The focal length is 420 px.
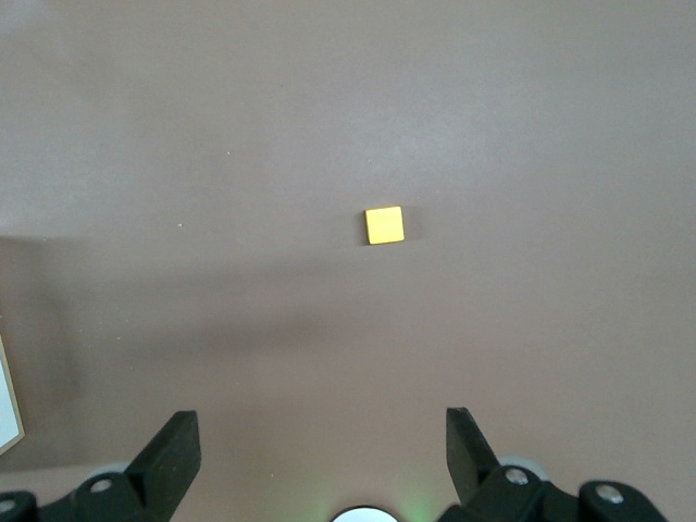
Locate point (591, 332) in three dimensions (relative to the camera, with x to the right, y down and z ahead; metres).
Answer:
(0.394, 0.114, 0.685)

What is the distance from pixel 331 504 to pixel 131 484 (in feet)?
2.41

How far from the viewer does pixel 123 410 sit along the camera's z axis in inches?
28.23

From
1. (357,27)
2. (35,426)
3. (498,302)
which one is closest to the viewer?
(357,27)

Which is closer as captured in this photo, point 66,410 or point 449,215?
point 449,215

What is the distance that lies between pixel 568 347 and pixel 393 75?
51.7 centimetres

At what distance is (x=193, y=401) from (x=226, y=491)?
0.579 ft

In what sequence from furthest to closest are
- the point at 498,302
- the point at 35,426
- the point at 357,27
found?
1. the point at 35,426
2. the point at 498,302
3. the point at 357,27

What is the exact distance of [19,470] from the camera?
0.74 metres

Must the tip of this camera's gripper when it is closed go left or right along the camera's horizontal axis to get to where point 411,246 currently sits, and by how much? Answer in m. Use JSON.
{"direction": "right", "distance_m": 0.107}

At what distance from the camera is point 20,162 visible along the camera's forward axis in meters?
0.65

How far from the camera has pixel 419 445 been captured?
28.35 inches

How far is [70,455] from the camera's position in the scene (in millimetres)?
731

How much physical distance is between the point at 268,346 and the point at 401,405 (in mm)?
245

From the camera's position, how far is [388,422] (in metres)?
0.71

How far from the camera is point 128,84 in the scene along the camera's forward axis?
63.2 centimetres

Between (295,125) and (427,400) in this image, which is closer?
(295,125)

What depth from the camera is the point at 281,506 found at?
742mm

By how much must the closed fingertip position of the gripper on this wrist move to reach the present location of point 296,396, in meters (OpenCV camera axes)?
(-0.081, 0.166, 0.545)

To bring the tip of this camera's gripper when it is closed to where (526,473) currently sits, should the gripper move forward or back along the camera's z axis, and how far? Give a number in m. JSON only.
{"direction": "back", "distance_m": 0.060}

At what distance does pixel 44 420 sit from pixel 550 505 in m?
0.88

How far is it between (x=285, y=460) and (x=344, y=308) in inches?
11.52

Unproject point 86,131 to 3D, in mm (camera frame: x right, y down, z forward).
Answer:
(-408, -203, 643)

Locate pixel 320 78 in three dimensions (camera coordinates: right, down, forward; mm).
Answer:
(-46, -275, 627)

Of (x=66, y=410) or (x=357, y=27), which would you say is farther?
(x=66, y=410)

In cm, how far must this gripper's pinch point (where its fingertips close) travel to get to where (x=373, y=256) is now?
51.3

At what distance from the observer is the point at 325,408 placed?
2.335 feet
